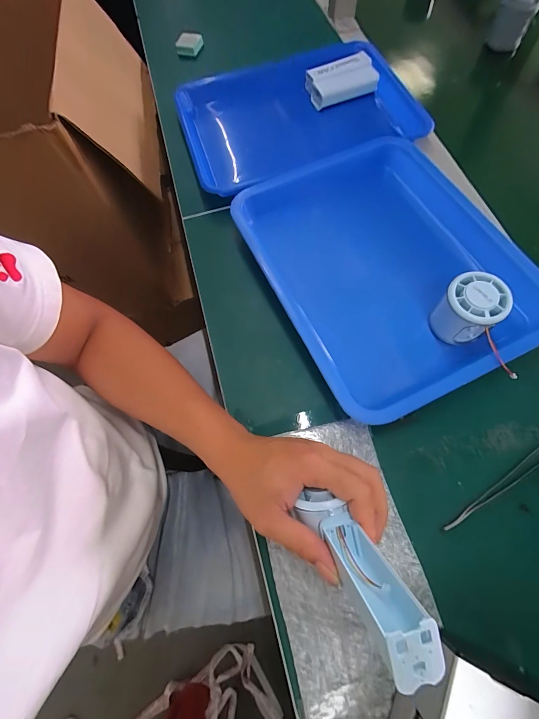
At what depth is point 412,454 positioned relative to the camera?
0.328m

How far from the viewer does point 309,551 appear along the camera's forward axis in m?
0.239

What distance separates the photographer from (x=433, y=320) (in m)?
0.365

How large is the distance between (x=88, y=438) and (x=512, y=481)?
405 mm

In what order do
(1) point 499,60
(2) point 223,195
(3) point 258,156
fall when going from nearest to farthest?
(2) point 223,195 < (1) point 499,60 < (3) point 258,156

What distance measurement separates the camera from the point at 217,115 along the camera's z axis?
0.695m

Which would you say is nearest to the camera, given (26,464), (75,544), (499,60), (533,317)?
(26,464)

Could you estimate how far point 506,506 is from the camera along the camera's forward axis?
30.3 cm

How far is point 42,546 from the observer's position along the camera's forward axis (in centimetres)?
25.0

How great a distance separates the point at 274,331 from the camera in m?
0.379

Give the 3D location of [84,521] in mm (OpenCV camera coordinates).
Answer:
(-158, 138, 284)

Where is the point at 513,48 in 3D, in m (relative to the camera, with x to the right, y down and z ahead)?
(0.409, -0.522, 0.559)

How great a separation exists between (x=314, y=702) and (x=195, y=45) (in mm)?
916

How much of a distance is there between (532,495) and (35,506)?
1.380 feet

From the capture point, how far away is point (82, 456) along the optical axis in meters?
0.303

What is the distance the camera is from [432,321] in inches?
14.46

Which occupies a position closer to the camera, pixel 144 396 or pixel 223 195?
pixel 144 396

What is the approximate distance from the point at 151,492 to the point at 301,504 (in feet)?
0.604

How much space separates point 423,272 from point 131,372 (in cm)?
41.0

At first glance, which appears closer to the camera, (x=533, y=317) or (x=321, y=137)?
(x=533, y=317)

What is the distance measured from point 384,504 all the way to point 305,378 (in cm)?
14.0

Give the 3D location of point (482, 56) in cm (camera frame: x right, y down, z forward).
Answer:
(37.4, -53.2, 58.4)

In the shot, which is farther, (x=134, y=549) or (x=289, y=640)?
(x=134, y=549)
